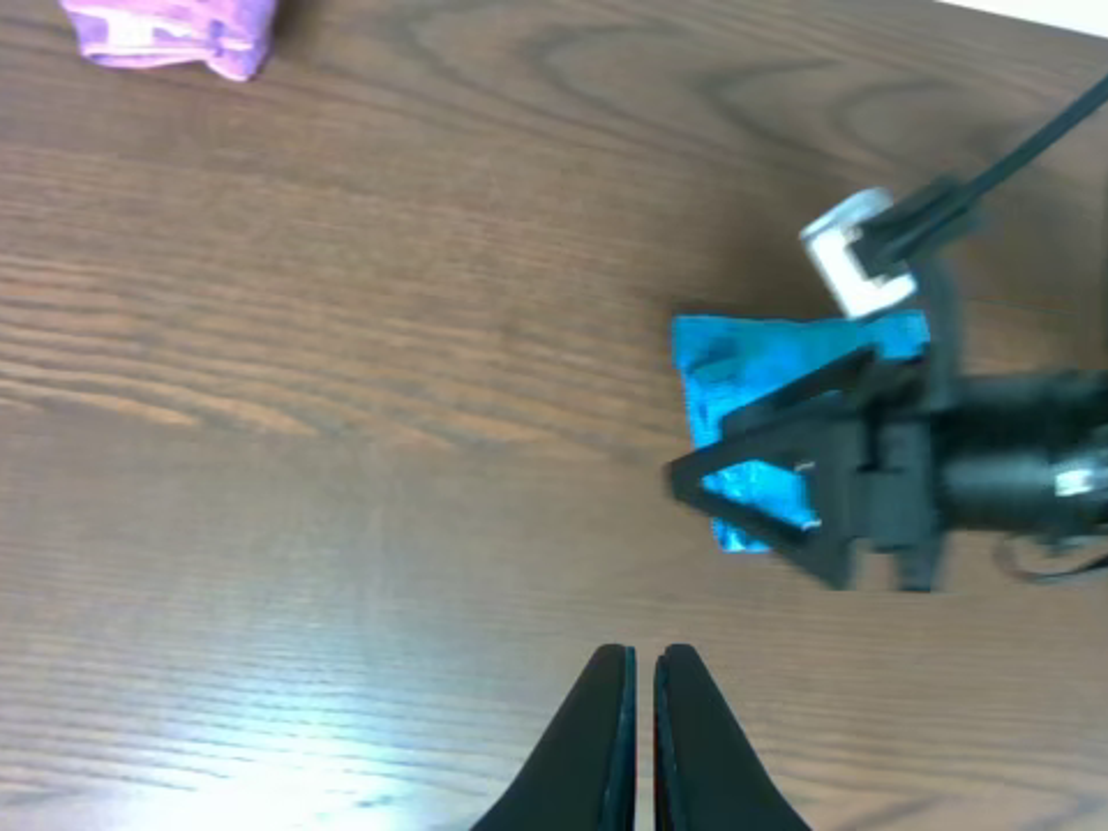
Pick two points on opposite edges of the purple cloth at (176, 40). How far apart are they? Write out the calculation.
True size ≈ 9.6 cm
Edge pixels: (79, 40), (268, 40)
Apparent size = 268 − 79 = 189 px
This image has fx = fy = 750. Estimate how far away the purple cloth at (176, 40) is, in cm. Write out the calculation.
Distance from the camera = focal length × true size ÷ apparent size = 750 × 9.6 ÷ 189 = 38.1 cm
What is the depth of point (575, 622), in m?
0.415
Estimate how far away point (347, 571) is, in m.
0.396
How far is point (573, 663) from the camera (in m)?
0.411
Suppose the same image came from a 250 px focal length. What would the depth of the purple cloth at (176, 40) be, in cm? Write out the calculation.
Distance from the camera = focal length × true size ÷ apparent size = 250 × 9.6 ÷ 189 = 12.7 cm
